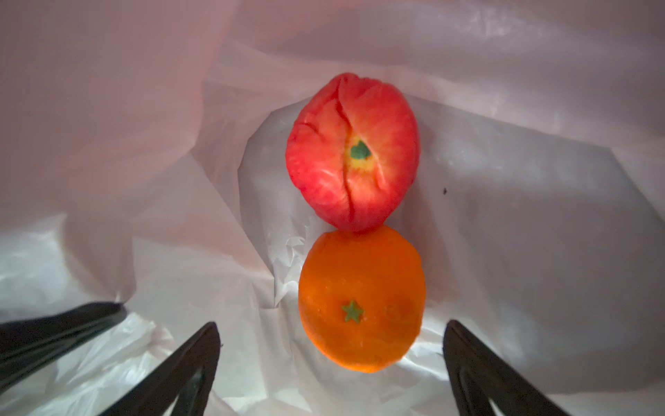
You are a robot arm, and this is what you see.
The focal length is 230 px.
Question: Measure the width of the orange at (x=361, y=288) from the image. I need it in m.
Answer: 0.065m wide.

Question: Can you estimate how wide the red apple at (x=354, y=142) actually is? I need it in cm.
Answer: Approximately 6.4cm.

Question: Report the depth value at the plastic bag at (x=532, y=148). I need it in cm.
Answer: Around 13.3cm.

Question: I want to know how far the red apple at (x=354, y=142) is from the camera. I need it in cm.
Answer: Its depth is about 10.7cm.

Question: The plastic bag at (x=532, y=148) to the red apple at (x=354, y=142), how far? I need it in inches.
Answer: 4.3in or so.

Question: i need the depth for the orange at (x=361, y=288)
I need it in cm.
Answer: About 10.9cm.

